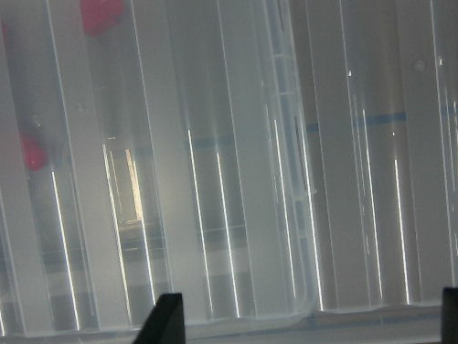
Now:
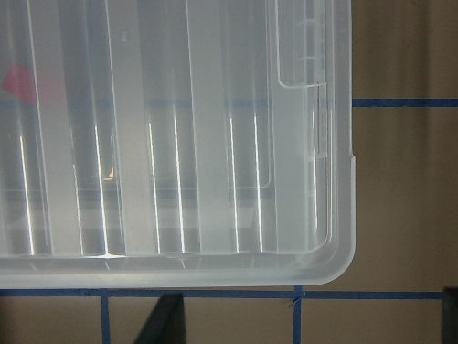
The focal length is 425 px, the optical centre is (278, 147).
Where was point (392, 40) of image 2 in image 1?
[374, 55]
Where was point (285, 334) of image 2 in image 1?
out of view
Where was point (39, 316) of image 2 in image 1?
out of view
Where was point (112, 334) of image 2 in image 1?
out of view
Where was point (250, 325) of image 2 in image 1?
out of view
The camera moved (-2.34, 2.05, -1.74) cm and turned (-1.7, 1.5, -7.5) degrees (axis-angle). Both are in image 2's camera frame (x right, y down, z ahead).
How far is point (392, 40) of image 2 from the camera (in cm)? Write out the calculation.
In image 1: (374, 55)
Lens distortion: small
With the camera's turn undone = (374, 55) rotated by (1.7, -1.5, 7.5) degrees = (375, 55)
Disparity in x = 375 - 392 = -17 px
Pixels from centre = 375 - 278 = 97 px
Depth = (focal length · move right - pixels from centre · move ahead) / disparity = (425 · (-2.34) - 97 · (-1.74)) / (-17) = (-994.5 - (-168.78)) / (-17) = -825.72 / (-17) = 48.6 cm
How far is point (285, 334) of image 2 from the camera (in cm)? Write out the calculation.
In image 1: out of view, so can't triangulate
Depth by eye ≈ 54.6 cm
